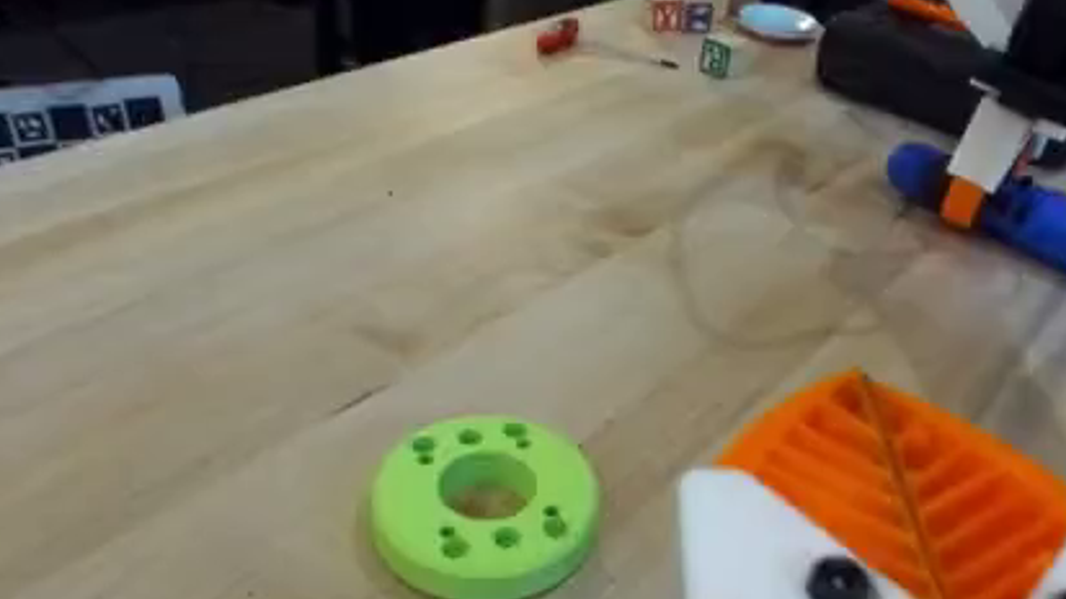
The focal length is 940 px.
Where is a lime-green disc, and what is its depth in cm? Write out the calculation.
Position in the image: (481, 507)
Edge pixels: (370, 509), (597, 509)
Size in pixels = 597 - 370 = 227 px
Physical size: about 8.6 cm
Distance from the camera = focal length * physical size / size in pixels = 940 * 8.6 / 227 = 35.6 cm
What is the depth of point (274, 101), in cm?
68.8
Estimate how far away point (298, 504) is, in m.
0.377
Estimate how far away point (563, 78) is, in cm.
78.8
